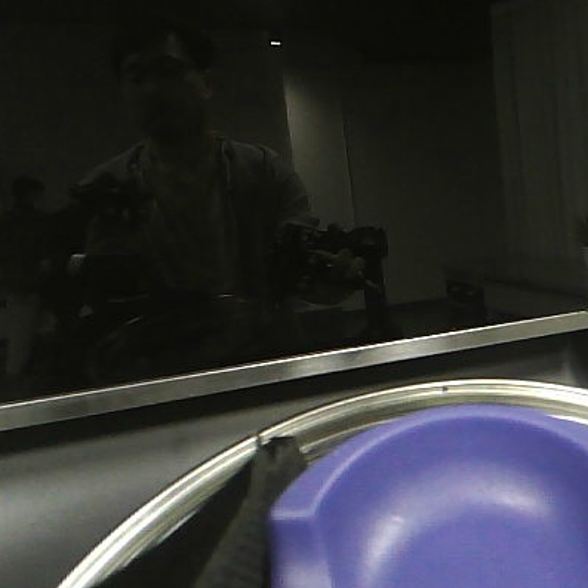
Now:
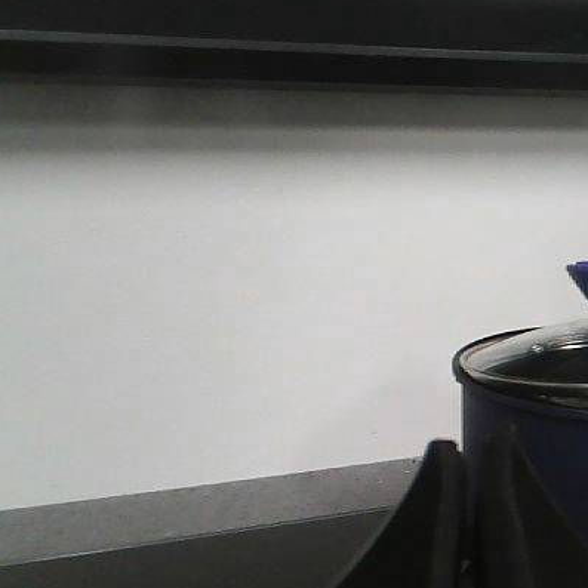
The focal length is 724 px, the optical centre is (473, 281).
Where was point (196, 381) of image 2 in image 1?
out of view
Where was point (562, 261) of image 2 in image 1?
out of view
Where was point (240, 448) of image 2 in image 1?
out of view
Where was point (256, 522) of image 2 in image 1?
out of view
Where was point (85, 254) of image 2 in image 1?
out of view
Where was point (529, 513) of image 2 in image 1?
on the gripper
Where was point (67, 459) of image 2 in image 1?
out of view
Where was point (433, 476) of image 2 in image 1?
on the gripper
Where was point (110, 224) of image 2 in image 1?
out of view
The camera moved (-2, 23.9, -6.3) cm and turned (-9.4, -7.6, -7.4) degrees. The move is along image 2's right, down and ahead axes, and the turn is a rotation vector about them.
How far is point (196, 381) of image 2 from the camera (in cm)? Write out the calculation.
Same point in image 1: out of view, so can't triangulate
Estimated depth ≈ 57.7 cm
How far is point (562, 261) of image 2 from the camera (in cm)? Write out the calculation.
Same point in image 1: out of view, so can't triangulate
Estimated depth ≈ 63.7 cm
